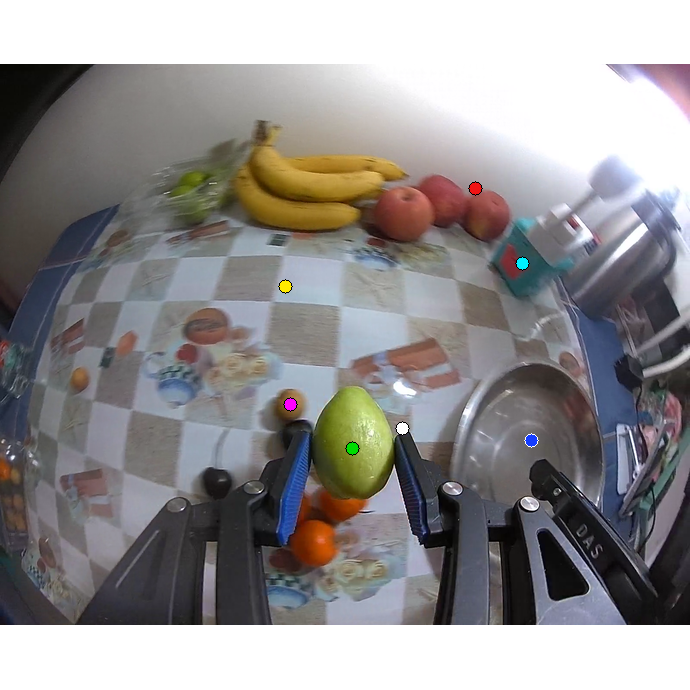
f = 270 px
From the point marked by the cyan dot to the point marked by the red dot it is 0.18 m.
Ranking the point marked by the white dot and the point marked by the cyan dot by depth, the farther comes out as the point marked by the cyan dot.
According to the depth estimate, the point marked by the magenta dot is 0.20 m from the camera.
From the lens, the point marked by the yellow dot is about 0.26 m away.
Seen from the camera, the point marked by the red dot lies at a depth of 0.33 m.
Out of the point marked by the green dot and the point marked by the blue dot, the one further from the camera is the point marked by the blue dot.
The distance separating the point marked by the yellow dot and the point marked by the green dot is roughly 0.20 m.
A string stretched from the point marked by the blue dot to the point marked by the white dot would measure 0.15 m.
